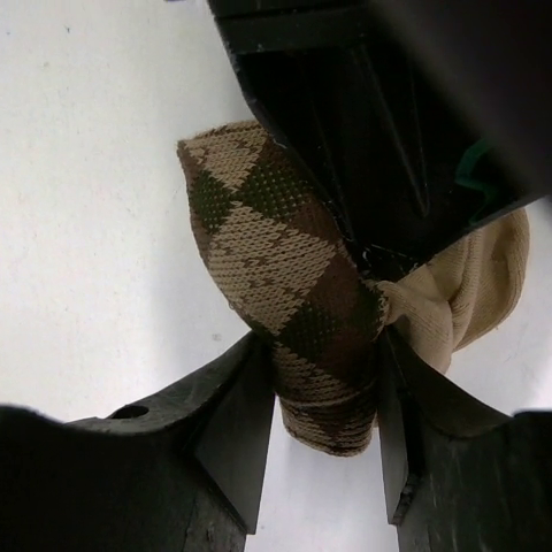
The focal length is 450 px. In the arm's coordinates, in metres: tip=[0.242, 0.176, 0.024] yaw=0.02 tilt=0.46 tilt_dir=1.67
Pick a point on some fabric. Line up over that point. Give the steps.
Fabric: at (276, 258)
Where the gripper would land: (326, 329)
Offset right in the image ≈ -0.008 m
Offset up in the image ≈ 0.038 m
Image right, in the arm's axes = (cos(yaw), sin(yaw)) = (cos(0.02), sin(0.02)) = (1.000, 0.020)
Image up, in the arm's axes = (-sin(yaw), cos(yaw)) = (-0.020, 1.000)
Move = offset right × image right + offset up × image up = -0.008 × (1.000, 0.020) + 0.038 × (-0.020, 1.000) = (-0.009, 0.038) m
Goal = tip + move = (0.242, 0.176) + (-0.009, 0.038) = (0.233, 0.214) m
Distance to move = √((-0.009)² + 0.038²) = 0.039 m
Lined up already (within 0.02 m)? 0.039 ≥ 0.02, so no
